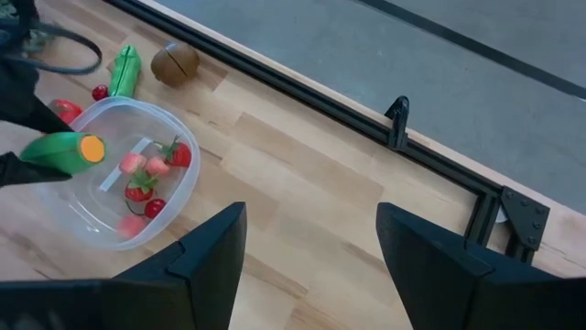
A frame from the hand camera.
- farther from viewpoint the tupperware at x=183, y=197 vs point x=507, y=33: Point x=507, y=33
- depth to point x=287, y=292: 0.355 metres
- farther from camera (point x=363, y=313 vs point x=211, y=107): Point x=211, y=107
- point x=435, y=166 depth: 0.394 metres
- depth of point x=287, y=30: 1.452 metres
